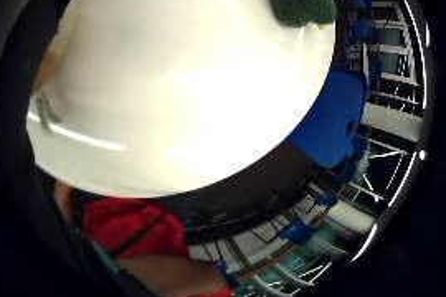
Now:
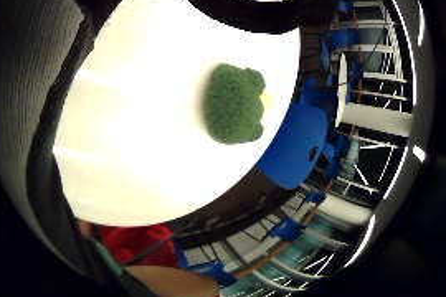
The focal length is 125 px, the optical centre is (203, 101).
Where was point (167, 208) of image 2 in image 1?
[200, 144]
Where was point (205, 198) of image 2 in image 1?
[259, 140]
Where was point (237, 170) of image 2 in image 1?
[298, 100]
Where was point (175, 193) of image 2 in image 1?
[223, 106]
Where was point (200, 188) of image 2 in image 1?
[258, 111]
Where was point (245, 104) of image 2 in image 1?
out of view
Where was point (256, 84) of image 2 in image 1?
out of view
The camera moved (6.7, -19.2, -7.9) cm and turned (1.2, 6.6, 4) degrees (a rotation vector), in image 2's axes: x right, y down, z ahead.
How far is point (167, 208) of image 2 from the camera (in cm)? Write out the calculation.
Same point in image 1: (200, 144)
Lens distortion: too large to triangulate
Depth ~ 22.2 cm
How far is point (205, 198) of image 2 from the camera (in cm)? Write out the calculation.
Same point in image 1: (259, 140)
Lens distortion: too large to triangulate
Depth ~ 27.0 cm
